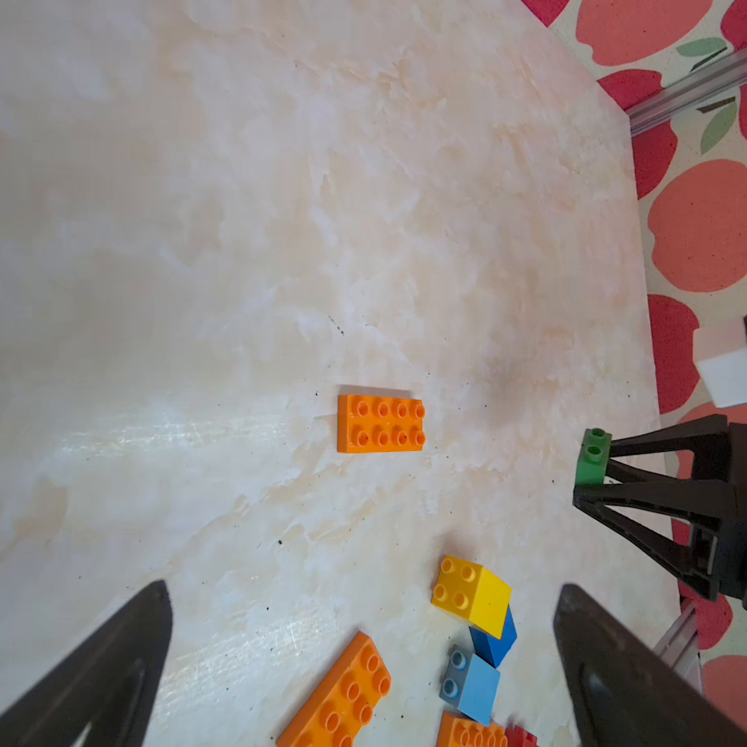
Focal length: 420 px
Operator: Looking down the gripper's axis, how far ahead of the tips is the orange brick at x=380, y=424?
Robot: I'd say 15.2 cm.
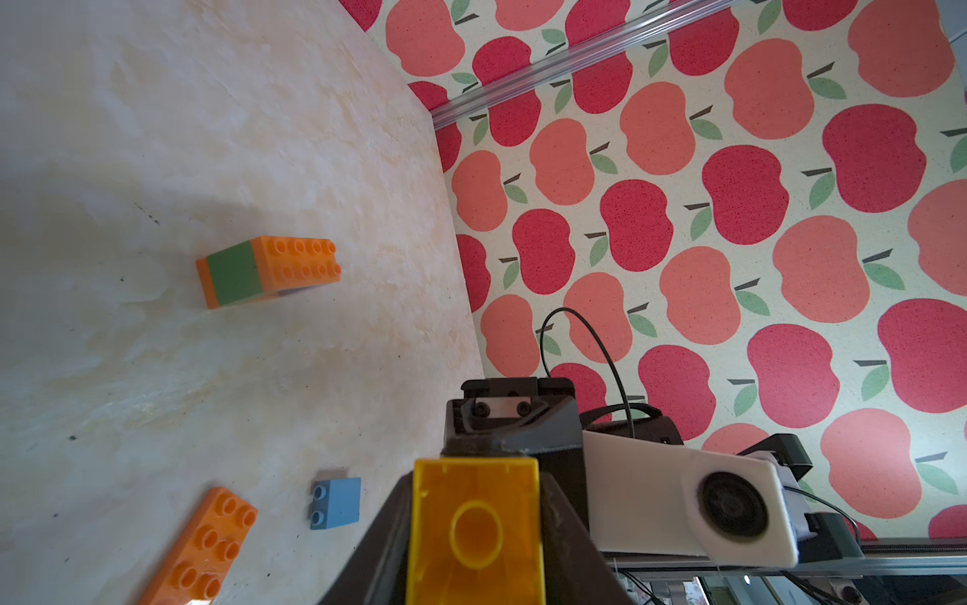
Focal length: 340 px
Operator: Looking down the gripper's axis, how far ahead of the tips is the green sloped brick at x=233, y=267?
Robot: I'd say 13.8 cm.
